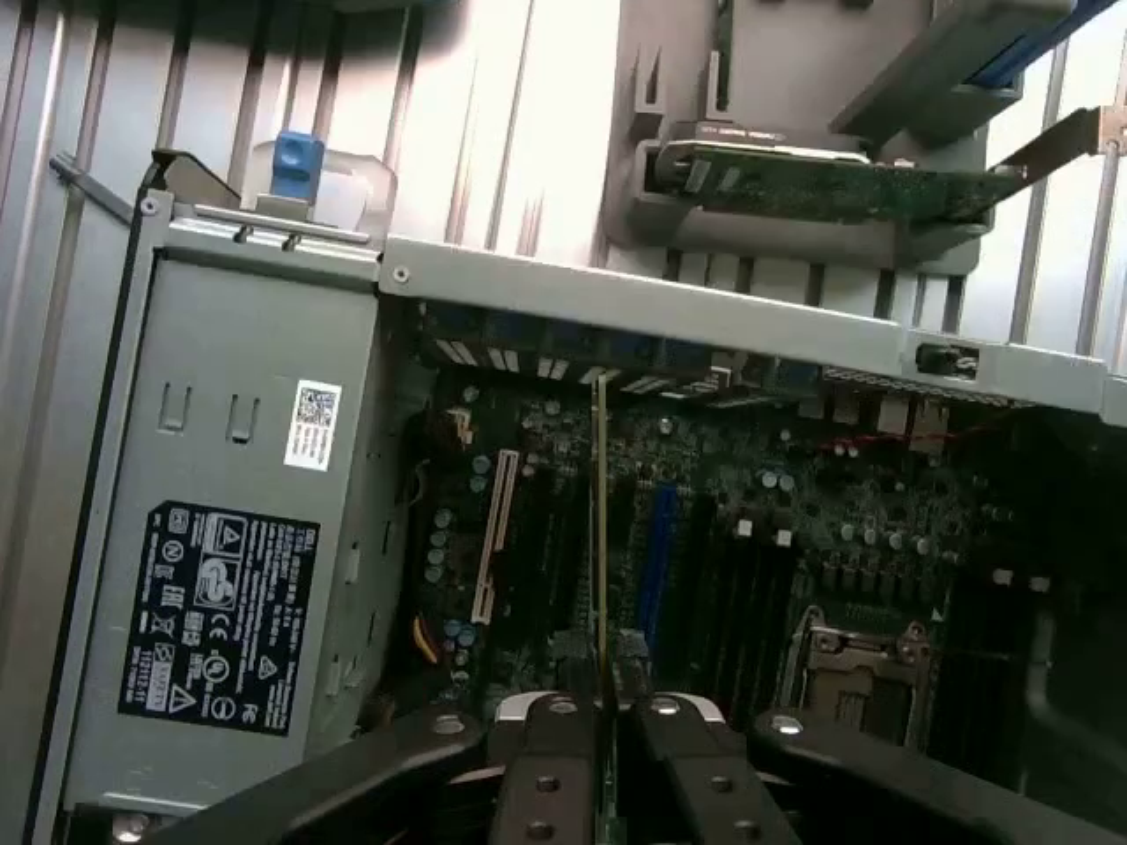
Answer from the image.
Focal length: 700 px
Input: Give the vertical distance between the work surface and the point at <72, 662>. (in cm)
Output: about 15.3 centimeters
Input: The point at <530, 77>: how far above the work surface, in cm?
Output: about 0.0 centimeters
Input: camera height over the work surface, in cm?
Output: about 36.0 centimeters
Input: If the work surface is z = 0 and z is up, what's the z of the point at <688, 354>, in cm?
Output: about 11.7 centimeters
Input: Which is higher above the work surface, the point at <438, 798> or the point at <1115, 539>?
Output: the point at <438, 798>
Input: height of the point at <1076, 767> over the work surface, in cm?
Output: about 3.0 centimeters
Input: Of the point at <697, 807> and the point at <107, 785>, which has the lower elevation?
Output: the point at <107, 785>
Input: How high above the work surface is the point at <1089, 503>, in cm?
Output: about 2.1 centimeters
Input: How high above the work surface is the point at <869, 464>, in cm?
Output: about 0.0 centimeters
